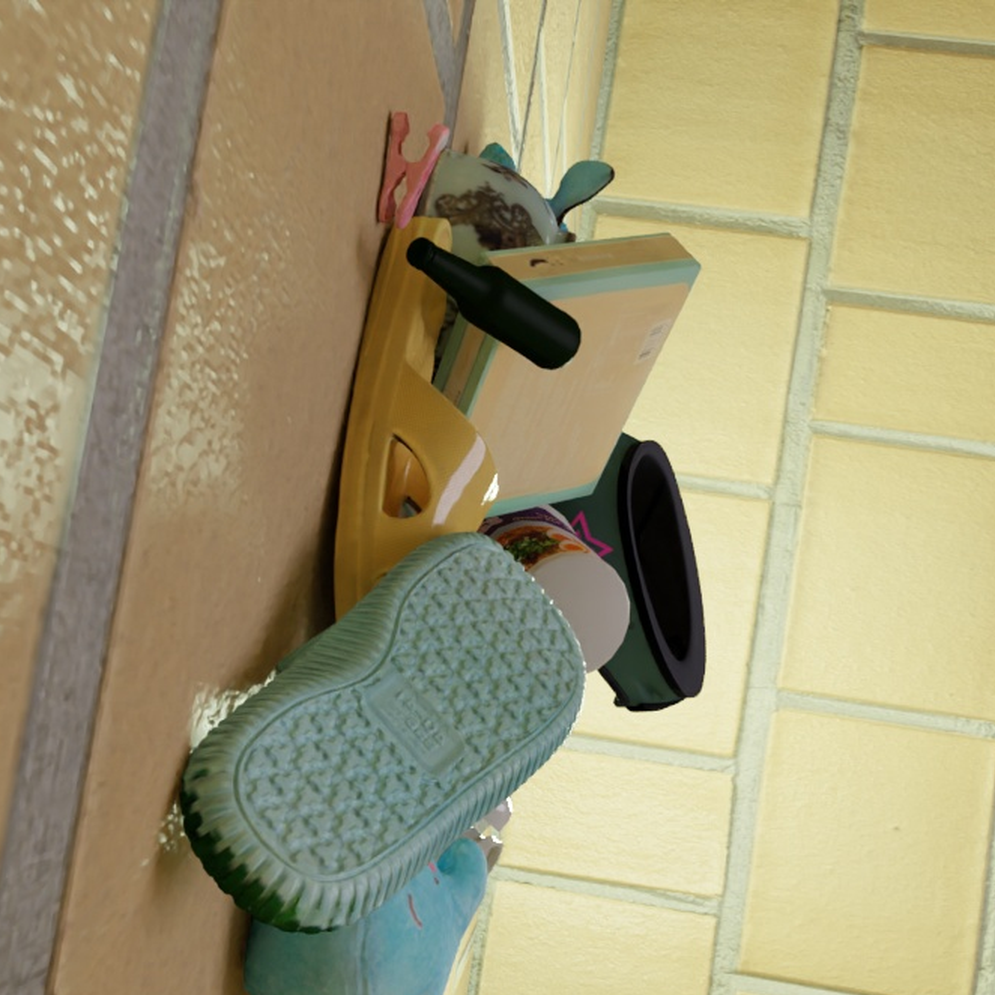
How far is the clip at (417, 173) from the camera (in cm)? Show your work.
Edge pixels: (405, 112), (389, 226)
Physical size across the line of sight ≈ 5.8 cm
Size in pixels = √((405 - 389)² + (226 - 112)²) = 115 px
Focal length ≈ 1380 px
Distance = focal length × physical size / size in pixels = 1380 × 5.8 / 115 = 69.6 cm
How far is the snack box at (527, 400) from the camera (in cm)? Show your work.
Edge pixels: (622, 238), (487, 513)
Physical size across the line of sight ≈ 18.8 cm
Size in pixels = √((622 - 487)² + (513 - 238)²) = 306 px
Distance = focal length × physical size / size in pixels = 1380 × 18.8 / 306 = 84.8 cm
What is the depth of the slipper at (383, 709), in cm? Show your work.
Edge pixels: (221, 891), (554, 601)
Physical size across the line of sight ≈ 18.9 cm
Size in pixels = √((554 - 221)² + (891 - 601)²) = 442 px
Distance = focal length × physical size / size in pixels = 1380 × 18.9 / 442 = 59.0 cm
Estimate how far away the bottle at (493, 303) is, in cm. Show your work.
Edge pixels: (408, 244), (575, 356)
Physical size across the line of sight ≈ 10.3 cm
Size in pixels = √((575 - 408)² + (356 - 244)²) = 201 px
Distance = focal length × physical size / size in pixels = 1380 × 10.3 / 201 = 70.7 cm
